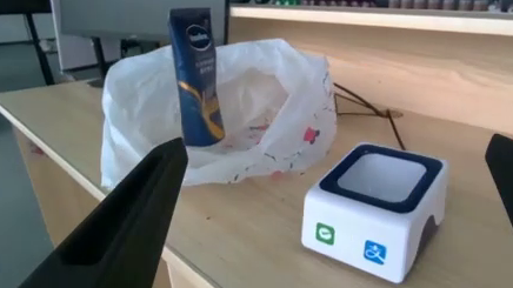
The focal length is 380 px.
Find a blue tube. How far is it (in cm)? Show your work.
Position in the image: (193, 48)
Edge pixels: (188, 9), (205, 145)
Size in pixels = sqrt((205 - 188)^2 + (145 - 9)^2) = 137 px
Real size ≈ 17.2 cm
Distance from the camera = focal length * real size / size in pixels = 380 * 17.2 / 137 = 47.7 cm
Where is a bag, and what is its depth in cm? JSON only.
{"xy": [274, 92], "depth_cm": 65.9}
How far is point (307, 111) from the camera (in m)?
0.486
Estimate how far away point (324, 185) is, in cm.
33.1
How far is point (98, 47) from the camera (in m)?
1.230
